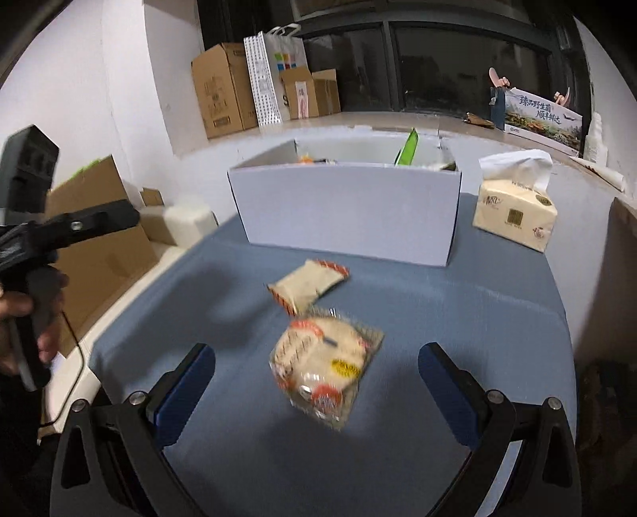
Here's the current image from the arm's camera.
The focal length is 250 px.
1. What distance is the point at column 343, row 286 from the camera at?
About 27.1 centimetres
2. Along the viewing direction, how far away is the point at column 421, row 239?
About 25.5 centimetres
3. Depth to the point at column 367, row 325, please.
About 22.5 centimetres
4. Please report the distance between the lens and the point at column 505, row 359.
About 16.5 centimetres
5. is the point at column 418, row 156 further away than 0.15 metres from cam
Yes
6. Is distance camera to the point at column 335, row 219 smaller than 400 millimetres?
Yes
